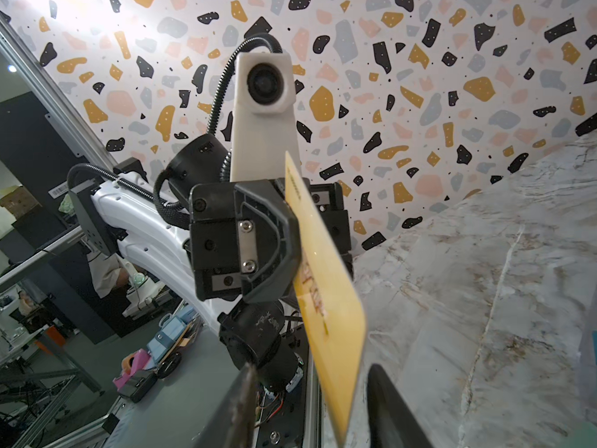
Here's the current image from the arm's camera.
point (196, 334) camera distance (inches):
31.7
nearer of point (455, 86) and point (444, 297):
point (444, 297)
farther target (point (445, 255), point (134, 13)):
point (134, 13)
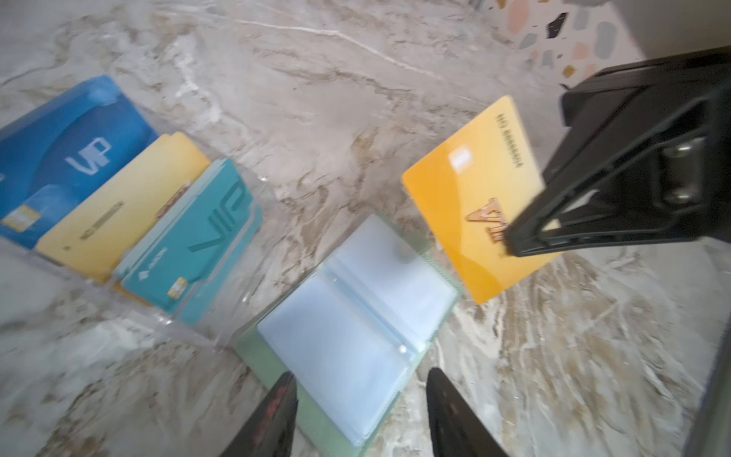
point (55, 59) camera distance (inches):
9.6
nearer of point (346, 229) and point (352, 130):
point (346, 229)
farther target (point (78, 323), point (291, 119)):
point (291, 119)
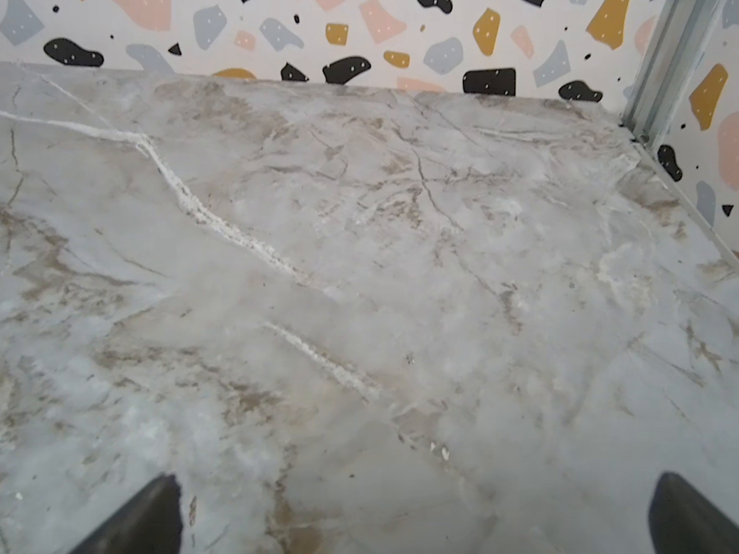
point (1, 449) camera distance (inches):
8.1
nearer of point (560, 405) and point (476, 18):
point (560, 405)
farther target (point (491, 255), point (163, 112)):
point (163, 112)
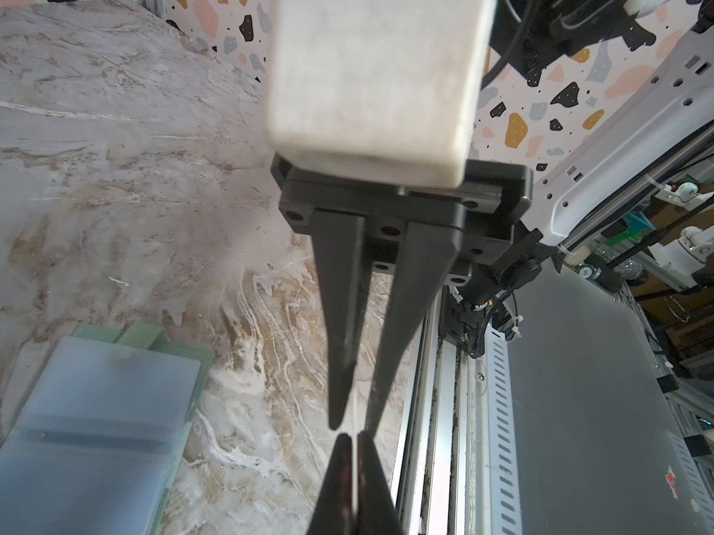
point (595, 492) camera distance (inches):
14.5
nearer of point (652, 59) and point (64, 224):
point (64, 224)
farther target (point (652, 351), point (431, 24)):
point (652, 351)
